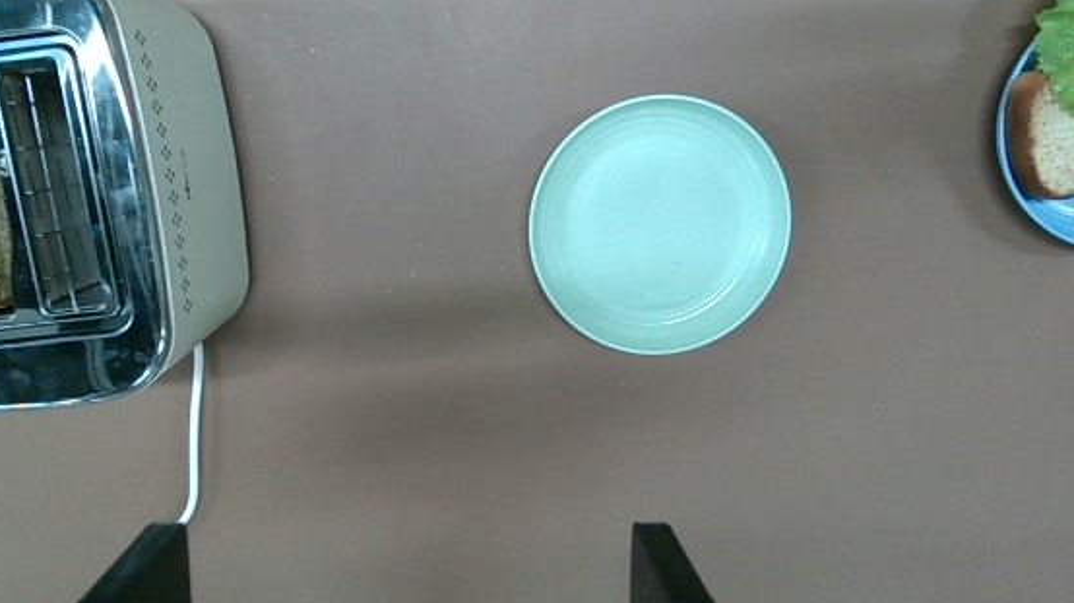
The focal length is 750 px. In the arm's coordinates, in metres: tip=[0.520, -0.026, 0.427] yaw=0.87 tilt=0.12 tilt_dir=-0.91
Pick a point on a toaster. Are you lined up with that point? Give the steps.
Toaster: pixel (86, 80)
Spot straight below the gripper: (460, 222)
Gap right in the image ~ -0.194 m
Gap up in the image ~ 0.109 m
Image right, in the arm's axes = (cos(yaw), sin(yaw)) = (cos(0.87), sin(0.87)) = (0.645, 0.764)
Image up, in the arm's axes = (-sin(yaw), cos(yaw)) = (-0.764, 0.645)
Move = gap right * image right + gap up * image up = -0.194 * (0.645, 0.764) + 0.109 * (-0.764, 0.645) = (-0.208, -0.078) m
Goal = tip + move = (0.520, -0.026) + (-0.208, -0.078) = (0.312, -0.104) m
Length of the move = sqrt((-0.208)**2 + (-0.078)**2) = 0.222 m
Lined up (within 0.02 m)? 0.222 >= 0.02, so no
